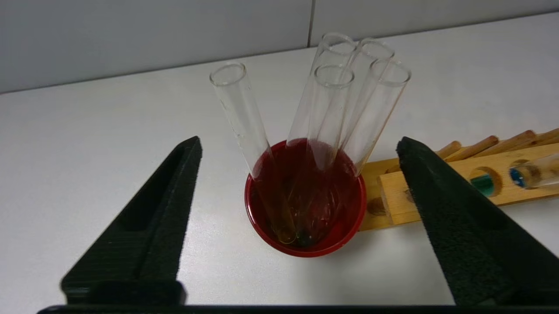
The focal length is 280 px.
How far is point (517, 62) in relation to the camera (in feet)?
1.070

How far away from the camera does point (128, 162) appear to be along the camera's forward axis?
298 mm

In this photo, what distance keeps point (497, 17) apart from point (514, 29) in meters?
0.025

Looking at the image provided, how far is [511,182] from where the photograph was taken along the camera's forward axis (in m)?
0.190

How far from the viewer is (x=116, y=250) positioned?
7.0 centimetres

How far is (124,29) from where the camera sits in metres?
0.277

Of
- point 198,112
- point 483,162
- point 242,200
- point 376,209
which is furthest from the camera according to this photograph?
point 198,112

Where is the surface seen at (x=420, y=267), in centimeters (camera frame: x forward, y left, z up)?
(25.8, -13.3, -10.4)

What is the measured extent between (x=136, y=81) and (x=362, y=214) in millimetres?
294

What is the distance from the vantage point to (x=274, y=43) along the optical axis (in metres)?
0.327

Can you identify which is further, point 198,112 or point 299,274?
point 198,112

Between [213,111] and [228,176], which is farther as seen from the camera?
[213,111]

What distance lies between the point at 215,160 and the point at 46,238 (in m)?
0.180

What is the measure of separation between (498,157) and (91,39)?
37.2cm

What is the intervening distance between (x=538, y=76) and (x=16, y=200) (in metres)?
0.583

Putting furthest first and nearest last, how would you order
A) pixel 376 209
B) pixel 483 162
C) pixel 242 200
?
pixel 242 200, pixel 376 209, pixel 483 162

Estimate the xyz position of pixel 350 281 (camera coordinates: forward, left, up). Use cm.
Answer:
(25.5, -6.7, -11.5)

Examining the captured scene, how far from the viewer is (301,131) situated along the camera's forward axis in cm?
30.0

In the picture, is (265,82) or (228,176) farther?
(265,82)

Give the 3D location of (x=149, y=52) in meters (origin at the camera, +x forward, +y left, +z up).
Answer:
(0.309, 0.141, 0.114)

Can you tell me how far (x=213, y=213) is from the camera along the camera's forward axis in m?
0.279

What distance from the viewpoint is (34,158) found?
11.86 inches

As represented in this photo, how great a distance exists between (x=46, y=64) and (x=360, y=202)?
0.349 m
